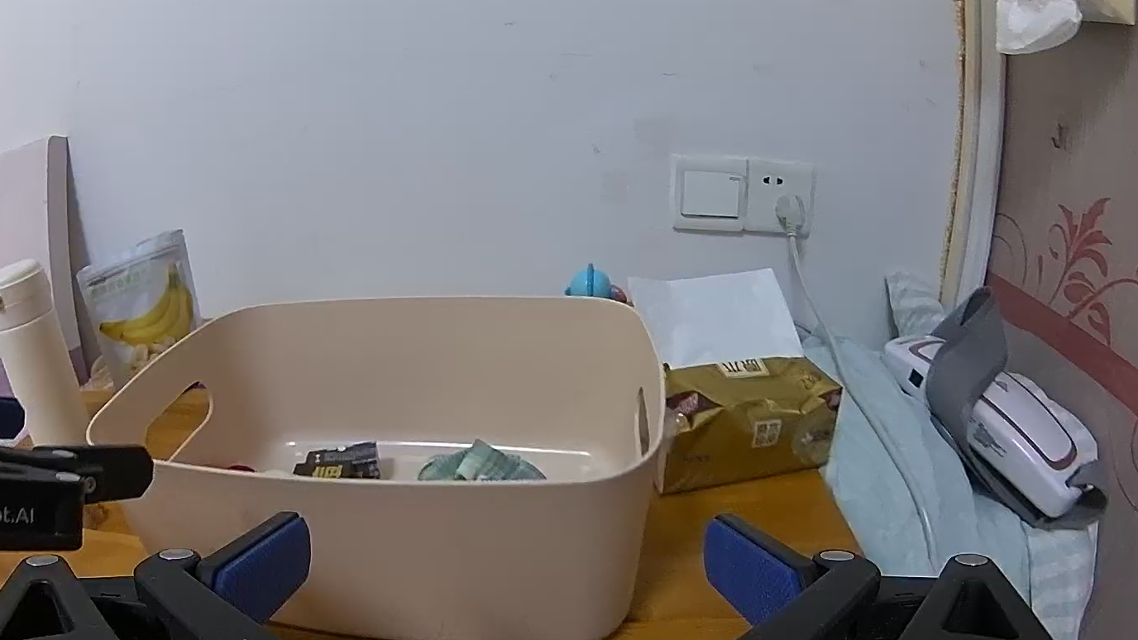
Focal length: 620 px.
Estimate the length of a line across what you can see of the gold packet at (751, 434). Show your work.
Physical span ≈ 8.3 cm
Edge pixels: (745, 359), (756, 479)
Span in the image = √((756 - 745)² + (479 - 359)²) = 121 px
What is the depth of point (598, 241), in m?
0.697
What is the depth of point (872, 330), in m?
0.730
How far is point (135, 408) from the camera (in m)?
0.315
